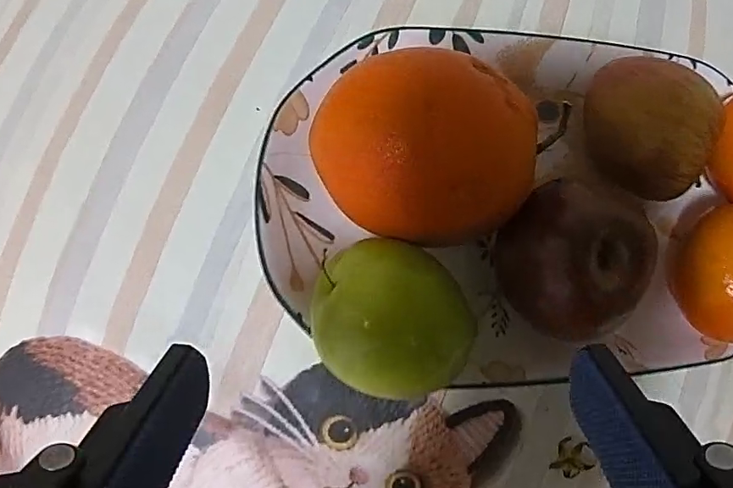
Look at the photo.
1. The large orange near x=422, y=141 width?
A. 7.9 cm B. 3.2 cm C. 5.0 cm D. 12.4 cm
A
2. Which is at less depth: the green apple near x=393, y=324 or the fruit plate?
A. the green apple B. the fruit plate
A
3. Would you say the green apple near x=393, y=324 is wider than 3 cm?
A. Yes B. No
A
